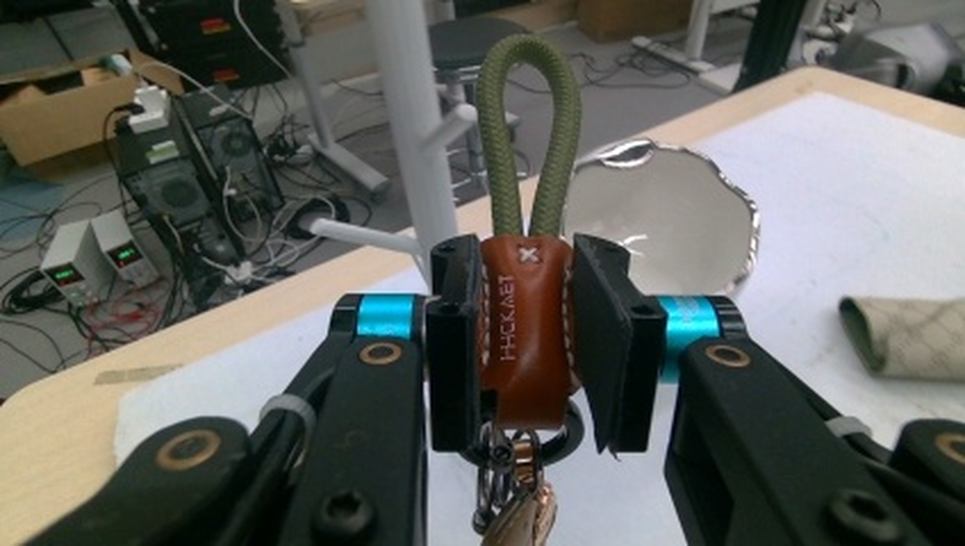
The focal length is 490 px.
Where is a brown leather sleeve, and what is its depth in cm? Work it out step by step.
Location: (524, 335)
Endpoints: (525, 237), (525, 428)
Apparent size = 428 - 237 = 191 px
Real size ≈ 4.1 cm
Depth = focal length × real size / apparent size = 490 × 4.1 / 191 = 10.5 cm
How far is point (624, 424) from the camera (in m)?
0.082
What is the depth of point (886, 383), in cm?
31.5
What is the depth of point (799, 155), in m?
0.525
